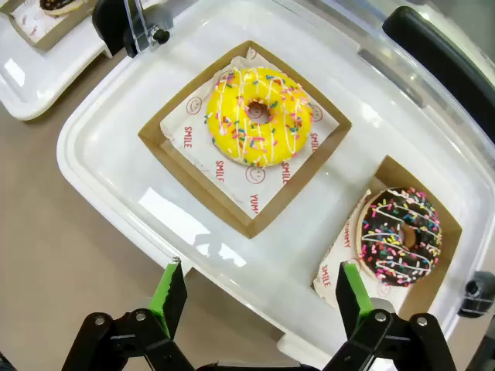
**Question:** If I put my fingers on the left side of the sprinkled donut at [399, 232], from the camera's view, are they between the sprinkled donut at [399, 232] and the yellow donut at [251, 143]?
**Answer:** Yes.

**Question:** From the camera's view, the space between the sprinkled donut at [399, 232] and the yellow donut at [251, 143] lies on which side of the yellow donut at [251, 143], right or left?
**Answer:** Right.

